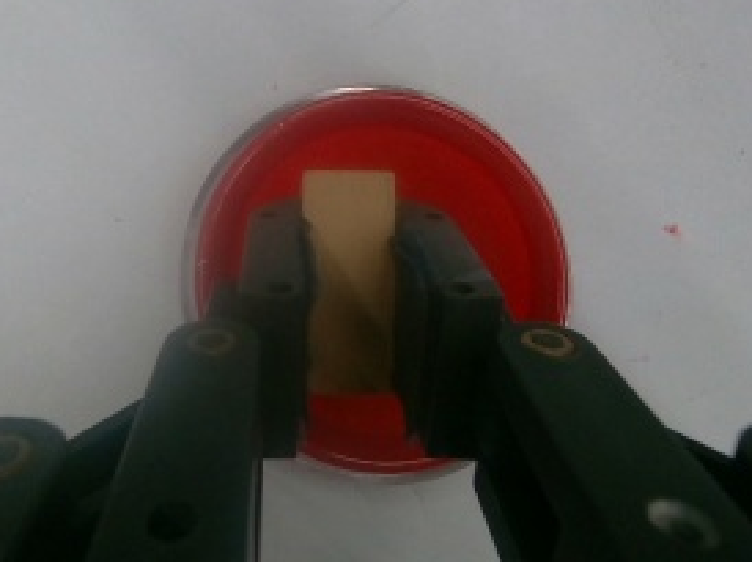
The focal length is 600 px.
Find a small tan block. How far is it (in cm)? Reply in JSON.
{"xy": [347, 196], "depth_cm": 9.7}
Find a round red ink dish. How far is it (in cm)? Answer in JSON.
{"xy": [498, 198], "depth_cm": 12.7}
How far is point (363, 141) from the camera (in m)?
0.12
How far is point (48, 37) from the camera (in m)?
0.13
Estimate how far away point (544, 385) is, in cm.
6.5
